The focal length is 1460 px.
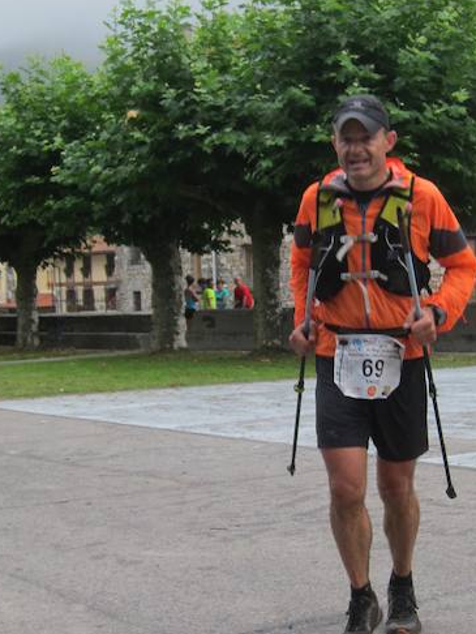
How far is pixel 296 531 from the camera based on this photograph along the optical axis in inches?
305

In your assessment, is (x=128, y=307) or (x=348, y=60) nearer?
(x=348, y=60)

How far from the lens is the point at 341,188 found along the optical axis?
5253 mm

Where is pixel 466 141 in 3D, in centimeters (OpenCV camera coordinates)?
(382, -294, 2438)

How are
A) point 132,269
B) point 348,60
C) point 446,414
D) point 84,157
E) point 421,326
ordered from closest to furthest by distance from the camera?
point 421,326, point 446,414, point 348,60, point 84,157, point 132,269

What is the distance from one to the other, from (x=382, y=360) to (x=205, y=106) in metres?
20.9

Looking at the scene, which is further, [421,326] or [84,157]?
[84,157]

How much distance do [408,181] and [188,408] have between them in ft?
36.7

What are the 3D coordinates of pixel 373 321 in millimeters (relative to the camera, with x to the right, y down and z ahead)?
(490, 16, 5248)

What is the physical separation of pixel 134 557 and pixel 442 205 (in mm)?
2750

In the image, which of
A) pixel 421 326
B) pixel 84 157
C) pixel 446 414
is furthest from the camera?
pixel 84 157

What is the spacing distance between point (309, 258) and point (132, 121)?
71.2 feet

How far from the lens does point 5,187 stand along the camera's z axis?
33445 millimetres

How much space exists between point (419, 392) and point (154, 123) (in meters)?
21.3

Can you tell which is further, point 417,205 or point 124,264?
point 124,264

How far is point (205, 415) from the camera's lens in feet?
50.1

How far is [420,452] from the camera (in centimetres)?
534

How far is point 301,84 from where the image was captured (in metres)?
24.4

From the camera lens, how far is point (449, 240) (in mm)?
5309

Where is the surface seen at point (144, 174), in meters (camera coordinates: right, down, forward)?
(-1.65, -2.52, 26.02)

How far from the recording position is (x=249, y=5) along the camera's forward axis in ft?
84.4

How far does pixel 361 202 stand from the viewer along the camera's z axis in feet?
17.3

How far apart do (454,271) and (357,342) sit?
0.49 metres
